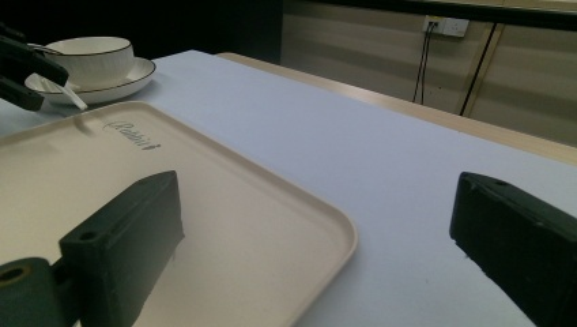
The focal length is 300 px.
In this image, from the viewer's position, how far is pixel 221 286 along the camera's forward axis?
197 mm

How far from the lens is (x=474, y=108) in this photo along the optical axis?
1357mm

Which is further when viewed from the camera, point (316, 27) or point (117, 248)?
point (316, 27)

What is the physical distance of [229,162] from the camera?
31.0cm

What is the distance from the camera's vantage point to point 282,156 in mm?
329

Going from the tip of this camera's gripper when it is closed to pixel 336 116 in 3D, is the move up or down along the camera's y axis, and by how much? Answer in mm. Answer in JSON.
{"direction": "up", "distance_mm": 71}

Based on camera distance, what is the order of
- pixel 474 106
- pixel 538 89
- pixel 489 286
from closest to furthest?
pixel 489 286, pixel 538 89, pixel 474 106

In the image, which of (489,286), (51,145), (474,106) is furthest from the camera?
(474,106)

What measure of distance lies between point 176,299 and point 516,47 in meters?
1.492

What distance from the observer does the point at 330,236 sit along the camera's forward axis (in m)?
0.232

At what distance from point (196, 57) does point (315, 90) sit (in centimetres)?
30.0

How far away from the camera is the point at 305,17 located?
5.195 feet

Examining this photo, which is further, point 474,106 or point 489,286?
point 474,106

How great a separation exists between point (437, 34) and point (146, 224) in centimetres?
150.3

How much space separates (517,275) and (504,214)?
0.014m

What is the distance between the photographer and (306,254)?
0.717ft

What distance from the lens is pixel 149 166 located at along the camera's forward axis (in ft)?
0.998

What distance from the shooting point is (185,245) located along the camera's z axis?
8.78 inches

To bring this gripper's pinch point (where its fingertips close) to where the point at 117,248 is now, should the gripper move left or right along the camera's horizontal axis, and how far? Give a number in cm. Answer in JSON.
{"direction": "left", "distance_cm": 4.4}

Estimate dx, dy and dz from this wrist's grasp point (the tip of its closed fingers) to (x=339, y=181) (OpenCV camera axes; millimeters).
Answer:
(42, 12, 181)

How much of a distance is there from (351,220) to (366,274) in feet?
0.136

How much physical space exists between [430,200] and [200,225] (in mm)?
206

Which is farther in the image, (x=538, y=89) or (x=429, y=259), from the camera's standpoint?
(x=538, y=89)

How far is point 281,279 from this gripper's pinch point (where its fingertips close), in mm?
115

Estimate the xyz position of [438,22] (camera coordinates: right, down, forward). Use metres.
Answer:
(0.639, -0.595, 1.245)

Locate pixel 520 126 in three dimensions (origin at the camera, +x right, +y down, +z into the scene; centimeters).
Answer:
(101.5, -16.1, 128.1)

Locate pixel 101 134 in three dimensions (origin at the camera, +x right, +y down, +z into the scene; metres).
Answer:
(-0.226, -0.035, 0.356)
